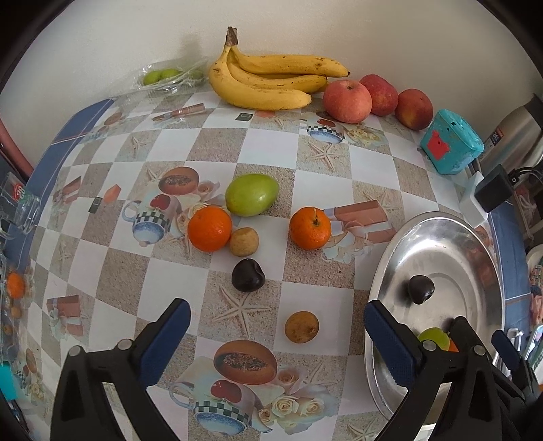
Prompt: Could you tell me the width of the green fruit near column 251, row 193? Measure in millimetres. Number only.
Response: 50

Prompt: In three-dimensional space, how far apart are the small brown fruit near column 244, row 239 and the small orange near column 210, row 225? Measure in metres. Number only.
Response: 0.030

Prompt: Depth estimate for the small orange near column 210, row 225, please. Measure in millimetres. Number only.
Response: 163

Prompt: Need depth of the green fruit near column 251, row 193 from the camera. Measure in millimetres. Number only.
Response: 174

